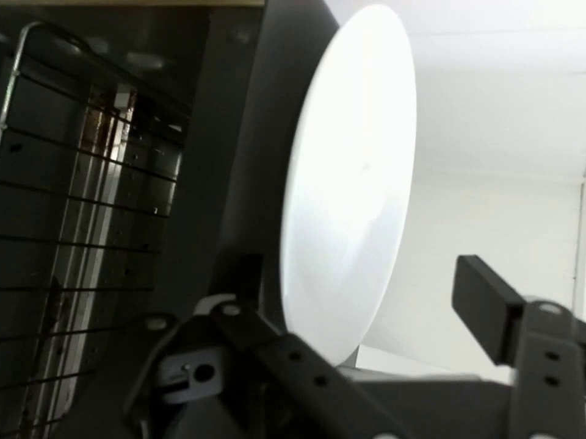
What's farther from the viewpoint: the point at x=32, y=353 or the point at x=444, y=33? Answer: the point at x=444, y=33
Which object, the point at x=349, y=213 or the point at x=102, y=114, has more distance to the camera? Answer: the point at x=102, y=114
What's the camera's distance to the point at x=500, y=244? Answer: about 90.4cm
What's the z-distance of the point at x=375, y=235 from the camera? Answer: about 26.9cm
